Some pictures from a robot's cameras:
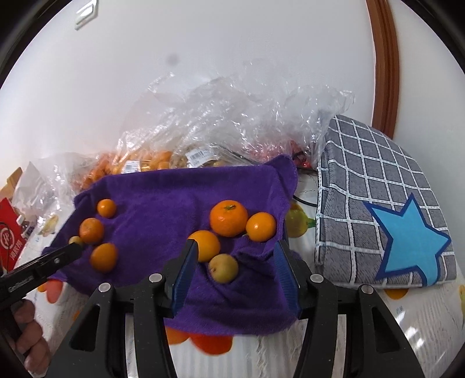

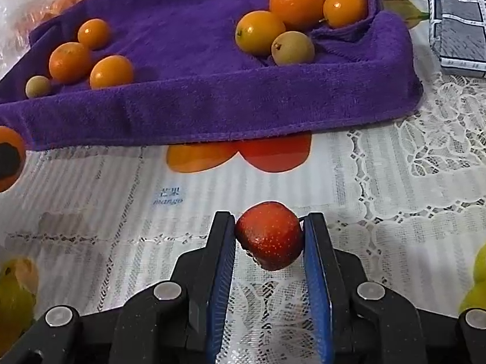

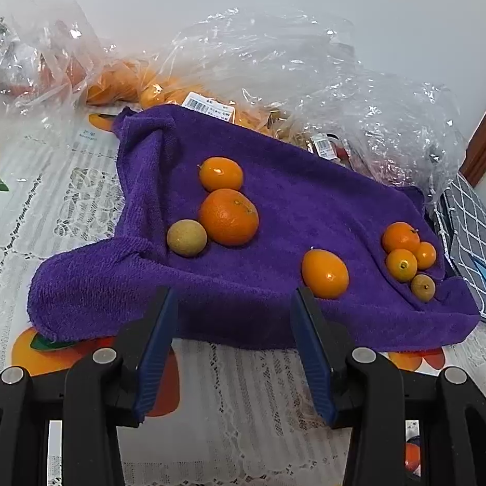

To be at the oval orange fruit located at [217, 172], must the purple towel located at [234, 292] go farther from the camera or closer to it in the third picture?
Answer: farther
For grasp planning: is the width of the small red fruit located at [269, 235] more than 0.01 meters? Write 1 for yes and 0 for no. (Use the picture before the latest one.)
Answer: 1
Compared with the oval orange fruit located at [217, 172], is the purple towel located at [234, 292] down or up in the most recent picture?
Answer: down
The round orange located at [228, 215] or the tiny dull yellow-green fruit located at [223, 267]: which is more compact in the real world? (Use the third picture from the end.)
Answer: the tiny dull yellow-green fruit
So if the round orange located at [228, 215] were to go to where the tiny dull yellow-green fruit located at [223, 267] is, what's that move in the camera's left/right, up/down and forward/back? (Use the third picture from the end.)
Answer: left 0.003 meters, down 0.042 meters, back 0.038 meters
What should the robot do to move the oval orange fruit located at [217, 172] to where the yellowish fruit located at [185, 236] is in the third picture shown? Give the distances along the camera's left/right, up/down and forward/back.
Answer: left 0.016 meters, down 0.046 meters, back 0.062 meters
